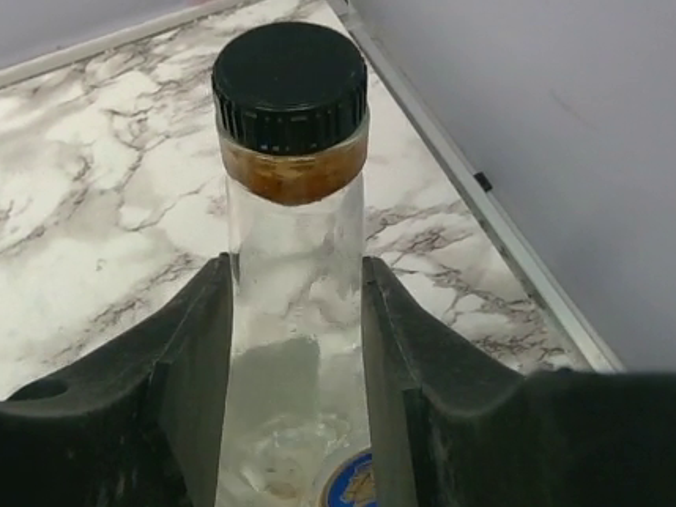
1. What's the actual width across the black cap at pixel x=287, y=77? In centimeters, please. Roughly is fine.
I'd estimate 3 cm.
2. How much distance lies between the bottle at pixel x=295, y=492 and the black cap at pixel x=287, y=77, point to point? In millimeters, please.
Just about 115 mm.
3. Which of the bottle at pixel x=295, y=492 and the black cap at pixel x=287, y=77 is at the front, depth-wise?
Looks like the black cap.
